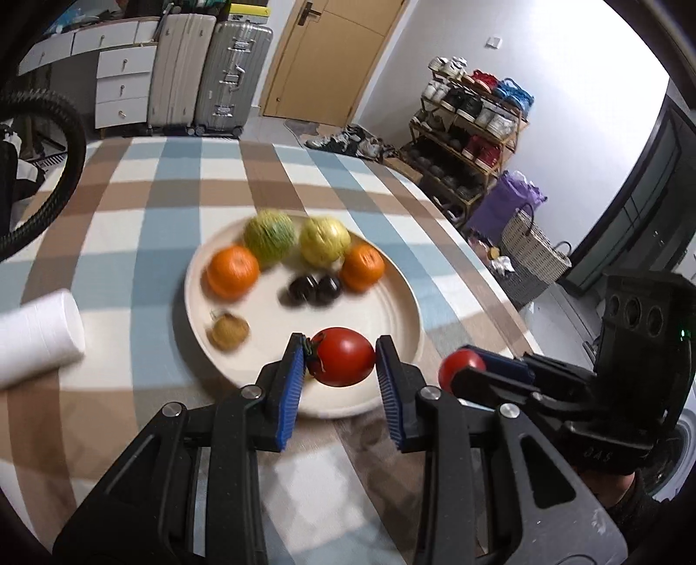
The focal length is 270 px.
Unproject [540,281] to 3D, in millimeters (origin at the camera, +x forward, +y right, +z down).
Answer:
(922, 864, 40)

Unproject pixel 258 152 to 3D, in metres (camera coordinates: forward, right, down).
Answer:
(0.395, -0.137, -0.198)

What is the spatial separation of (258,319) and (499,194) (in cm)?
139.9

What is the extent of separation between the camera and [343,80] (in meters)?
1.90

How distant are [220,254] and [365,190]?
1.014 feet

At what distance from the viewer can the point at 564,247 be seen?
109.9 centimetres

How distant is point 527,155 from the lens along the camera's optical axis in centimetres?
119.4

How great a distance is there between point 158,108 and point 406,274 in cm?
158.1

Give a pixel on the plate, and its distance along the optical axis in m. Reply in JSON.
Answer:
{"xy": [404, 304], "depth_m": 0.249}

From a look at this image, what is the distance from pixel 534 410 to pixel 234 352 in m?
0.18

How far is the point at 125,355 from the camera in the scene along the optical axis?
5.21 inches

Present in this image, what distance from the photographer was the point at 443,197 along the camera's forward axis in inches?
59.95

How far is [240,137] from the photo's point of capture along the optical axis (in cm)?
143.7

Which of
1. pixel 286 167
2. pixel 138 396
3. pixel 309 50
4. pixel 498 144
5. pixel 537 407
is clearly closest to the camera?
pixel 537 407

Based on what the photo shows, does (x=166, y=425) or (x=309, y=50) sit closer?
(x=166, y=425)

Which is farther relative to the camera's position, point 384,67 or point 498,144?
point 384,67

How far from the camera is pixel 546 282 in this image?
0.93m

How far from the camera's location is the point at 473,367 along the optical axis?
12.4 centimetres
